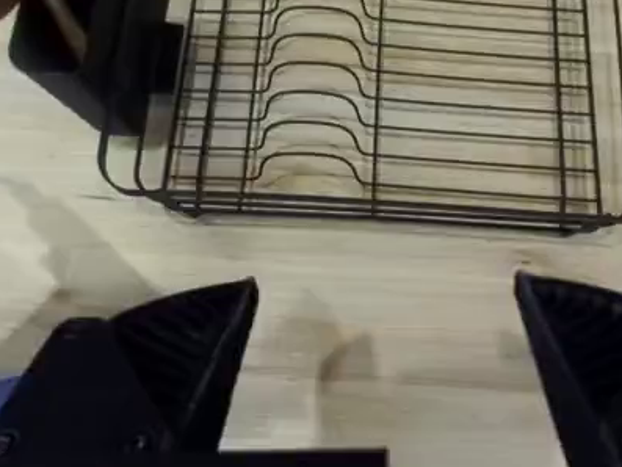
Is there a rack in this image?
yes
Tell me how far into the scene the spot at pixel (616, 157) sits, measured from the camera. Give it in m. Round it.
0.49 meters
